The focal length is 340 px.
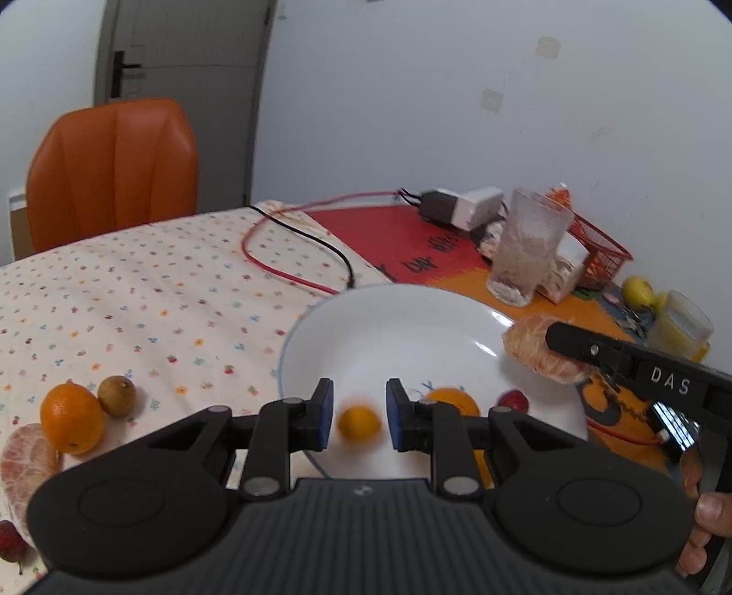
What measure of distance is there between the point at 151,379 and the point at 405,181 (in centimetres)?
90.8

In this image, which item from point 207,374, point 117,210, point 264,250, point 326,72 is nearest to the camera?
point 207,374

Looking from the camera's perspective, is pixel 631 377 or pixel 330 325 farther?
pixel 330 325

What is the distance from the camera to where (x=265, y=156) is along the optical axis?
1.614 meters

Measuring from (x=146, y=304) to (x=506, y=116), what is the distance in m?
0.794

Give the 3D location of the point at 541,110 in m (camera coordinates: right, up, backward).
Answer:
(0.396, 0.429, -0.583)

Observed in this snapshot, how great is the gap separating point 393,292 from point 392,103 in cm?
87.1

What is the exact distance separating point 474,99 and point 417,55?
0.249 m

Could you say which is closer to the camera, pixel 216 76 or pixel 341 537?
pixel 341 537

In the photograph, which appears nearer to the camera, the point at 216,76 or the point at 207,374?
the point at 207,374

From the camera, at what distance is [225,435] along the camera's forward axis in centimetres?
8.4

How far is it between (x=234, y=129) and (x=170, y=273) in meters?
1.633

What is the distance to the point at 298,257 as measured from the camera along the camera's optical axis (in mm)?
377

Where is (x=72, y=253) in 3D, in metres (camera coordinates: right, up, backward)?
(-0.350, 0.063, -0.297)

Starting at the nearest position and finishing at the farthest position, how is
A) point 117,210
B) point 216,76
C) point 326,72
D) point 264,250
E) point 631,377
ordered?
point 631,377 < point 264,250 < point 117,210 < point 326,72 < point 216,76

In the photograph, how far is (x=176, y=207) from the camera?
721 millimetres

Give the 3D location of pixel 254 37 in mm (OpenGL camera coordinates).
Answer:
(-561, 1392, -1293)

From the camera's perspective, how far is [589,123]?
509 millimetres

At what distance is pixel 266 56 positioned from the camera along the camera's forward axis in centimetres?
138.8

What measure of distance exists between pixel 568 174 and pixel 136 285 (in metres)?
0.772

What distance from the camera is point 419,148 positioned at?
0.880 metres

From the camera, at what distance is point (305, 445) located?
0.099 metres

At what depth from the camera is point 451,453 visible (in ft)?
0.240
